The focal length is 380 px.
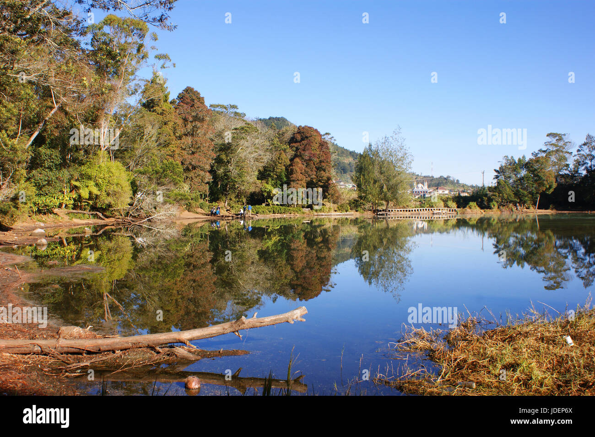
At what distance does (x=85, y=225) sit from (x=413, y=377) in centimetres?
2652

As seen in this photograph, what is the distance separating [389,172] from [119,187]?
33901 mm

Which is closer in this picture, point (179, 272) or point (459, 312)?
point (459, 312)

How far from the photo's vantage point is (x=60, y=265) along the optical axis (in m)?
12.9

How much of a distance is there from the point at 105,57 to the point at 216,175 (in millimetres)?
22596

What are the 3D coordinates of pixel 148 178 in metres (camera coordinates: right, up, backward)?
(-11.80, 3.19, -30.17)

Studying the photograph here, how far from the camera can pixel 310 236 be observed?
78.8ft

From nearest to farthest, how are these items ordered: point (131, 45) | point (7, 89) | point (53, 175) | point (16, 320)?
1. point (16, 320)
2. point (7, 89)
3. point (53, 175)
4. point (131, 45)

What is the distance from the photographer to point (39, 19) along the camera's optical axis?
38.2ft

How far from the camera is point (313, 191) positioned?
48.8 m

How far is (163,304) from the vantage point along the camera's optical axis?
30.1ft

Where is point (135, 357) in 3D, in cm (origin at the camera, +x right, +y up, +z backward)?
(-246, -211, -579)

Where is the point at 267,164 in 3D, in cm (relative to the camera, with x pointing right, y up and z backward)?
(-357, 644, -4541)

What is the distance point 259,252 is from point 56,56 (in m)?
10.5

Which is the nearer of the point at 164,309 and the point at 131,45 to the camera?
the point at 164,309

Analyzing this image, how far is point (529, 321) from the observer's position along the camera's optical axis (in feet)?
21.6

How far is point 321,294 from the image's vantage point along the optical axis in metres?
10.8

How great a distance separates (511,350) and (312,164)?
1678 inches

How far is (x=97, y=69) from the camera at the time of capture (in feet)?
78.6

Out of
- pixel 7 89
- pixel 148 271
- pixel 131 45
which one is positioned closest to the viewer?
pixel 148 271

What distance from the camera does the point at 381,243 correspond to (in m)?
21.1

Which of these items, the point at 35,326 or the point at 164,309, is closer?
the point at 35,326

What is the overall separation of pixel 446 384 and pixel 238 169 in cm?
3539
